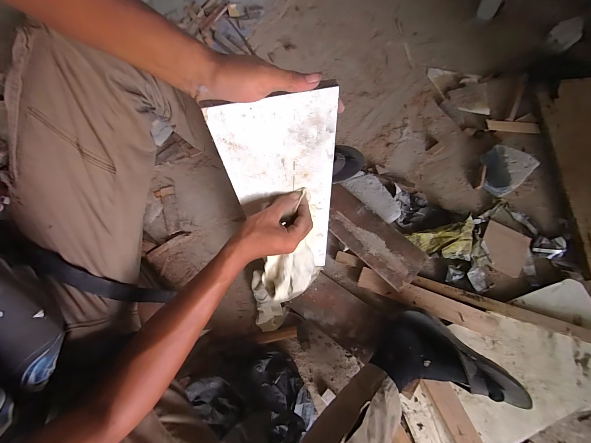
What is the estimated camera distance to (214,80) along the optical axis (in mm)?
251

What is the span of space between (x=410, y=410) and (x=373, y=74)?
1042mm

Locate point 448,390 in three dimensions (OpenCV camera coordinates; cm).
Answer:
(34.6, 38.2, 57.8)

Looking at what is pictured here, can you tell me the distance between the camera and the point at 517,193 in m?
0.77

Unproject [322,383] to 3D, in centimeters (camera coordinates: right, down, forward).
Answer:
(6.4, 39.3, 62.2)

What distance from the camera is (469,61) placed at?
0.97 metres

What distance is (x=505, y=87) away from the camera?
88.6 centimetres

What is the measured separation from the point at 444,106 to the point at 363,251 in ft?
2.06

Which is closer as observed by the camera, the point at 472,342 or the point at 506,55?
the point at 472,342

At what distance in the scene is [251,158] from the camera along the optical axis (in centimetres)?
33.7

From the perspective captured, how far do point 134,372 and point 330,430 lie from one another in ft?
1.07

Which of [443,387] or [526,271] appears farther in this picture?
[526,271]

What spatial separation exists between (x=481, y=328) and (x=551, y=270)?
0.28m

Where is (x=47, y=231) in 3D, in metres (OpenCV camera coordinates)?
(-0.329, 0.013, 0.340)

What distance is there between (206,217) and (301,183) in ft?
1.51

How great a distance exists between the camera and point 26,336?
0.796ft

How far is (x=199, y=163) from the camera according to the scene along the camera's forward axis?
82.9cm

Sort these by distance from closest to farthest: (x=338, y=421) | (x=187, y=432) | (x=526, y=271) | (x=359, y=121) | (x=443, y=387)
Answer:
(x=187, y=432), (x=338, y=421), (x=443, y=387), (x=526, y=271), (x=359, y=121)

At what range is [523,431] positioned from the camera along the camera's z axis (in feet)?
1.87

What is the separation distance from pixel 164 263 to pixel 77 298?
1.222 ft

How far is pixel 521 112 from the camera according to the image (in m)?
0.86

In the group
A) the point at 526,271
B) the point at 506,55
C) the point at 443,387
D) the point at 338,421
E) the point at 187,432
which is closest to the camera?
the point at 187,432

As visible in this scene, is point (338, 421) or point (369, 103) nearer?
point (338, 421)
